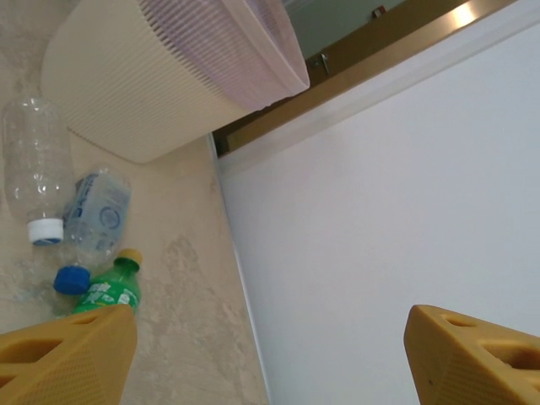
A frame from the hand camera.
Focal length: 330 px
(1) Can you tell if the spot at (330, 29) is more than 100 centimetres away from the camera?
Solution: Yes
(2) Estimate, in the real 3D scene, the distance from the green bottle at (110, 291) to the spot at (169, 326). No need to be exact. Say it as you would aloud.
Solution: Fifteen centimetres
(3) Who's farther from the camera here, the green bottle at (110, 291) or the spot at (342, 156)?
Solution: The spot at (342, 156)
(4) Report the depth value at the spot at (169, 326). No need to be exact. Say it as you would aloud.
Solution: Forty-eight centimetres
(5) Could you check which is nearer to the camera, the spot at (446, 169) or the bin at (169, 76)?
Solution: The bin at (169, 76)
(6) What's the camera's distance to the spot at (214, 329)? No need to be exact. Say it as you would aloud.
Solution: Fifty-six centimetres
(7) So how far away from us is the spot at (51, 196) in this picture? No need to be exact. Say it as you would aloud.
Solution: Thirty-five centimetres
